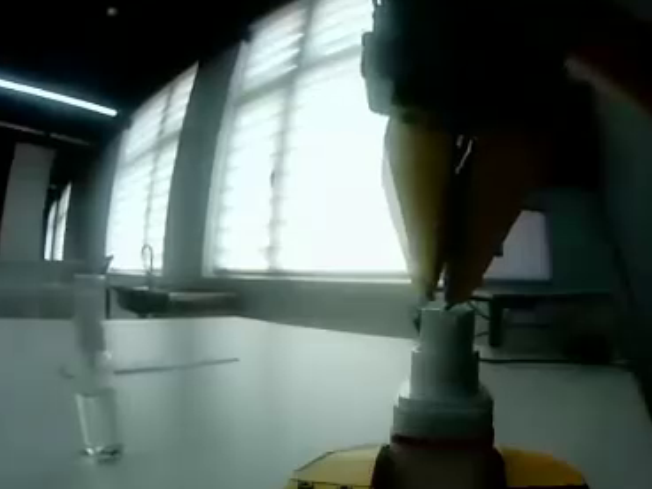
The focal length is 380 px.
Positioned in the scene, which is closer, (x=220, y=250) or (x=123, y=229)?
(x=220, y=250)

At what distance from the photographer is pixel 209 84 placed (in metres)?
2.83

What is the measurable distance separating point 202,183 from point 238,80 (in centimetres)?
79.0

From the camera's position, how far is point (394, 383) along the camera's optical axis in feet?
1.49

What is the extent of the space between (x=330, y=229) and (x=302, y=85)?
3.035 feet

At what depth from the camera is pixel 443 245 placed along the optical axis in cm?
10.0

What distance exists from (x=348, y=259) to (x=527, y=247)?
84.1 centimetres

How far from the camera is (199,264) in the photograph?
2415 millimetres

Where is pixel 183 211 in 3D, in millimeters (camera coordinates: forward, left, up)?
(2686, 1071, 257)

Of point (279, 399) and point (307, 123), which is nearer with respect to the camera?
point (279, 399)

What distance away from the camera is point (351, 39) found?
6.203 feet

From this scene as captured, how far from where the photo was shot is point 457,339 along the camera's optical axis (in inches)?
3.75

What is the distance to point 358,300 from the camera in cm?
156.1

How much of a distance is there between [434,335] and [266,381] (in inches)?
16.04

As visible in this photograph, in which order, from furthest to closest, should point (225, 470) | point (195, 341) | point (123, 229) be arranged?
point (123, 229)
point (195, 341)
point (225, 470)

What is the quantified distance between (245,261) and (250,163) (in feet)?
1.93

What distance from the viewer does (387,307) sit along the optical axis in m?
1.47

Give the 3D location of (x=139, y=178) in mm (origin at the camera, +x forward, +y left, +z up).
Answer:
(3556, 1963, 708)

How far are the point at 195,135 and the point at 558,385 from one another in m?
2.92

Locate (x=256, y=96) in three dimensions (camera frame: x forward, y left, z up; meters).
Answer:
(2.389, 0.506, 0.980)

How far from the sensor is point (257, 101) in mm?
2361

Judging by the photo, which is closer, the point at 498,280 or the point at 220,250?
the point at 498,280

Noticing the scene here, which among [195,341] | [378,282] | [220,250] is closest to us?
[195,341]
